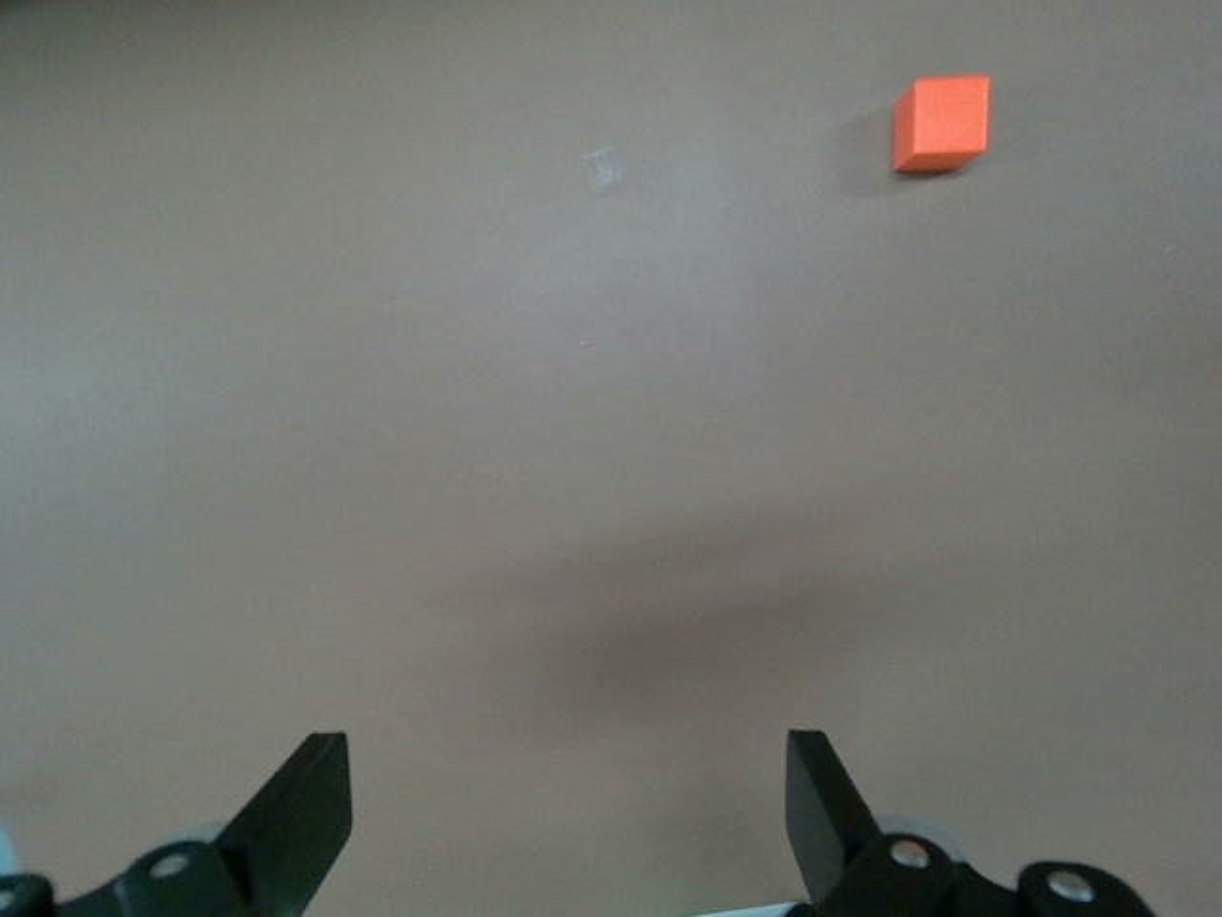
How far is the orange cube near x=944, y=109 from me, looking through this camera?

50.1 cm

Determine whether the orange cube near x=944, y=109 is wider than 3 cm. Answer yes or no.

yes

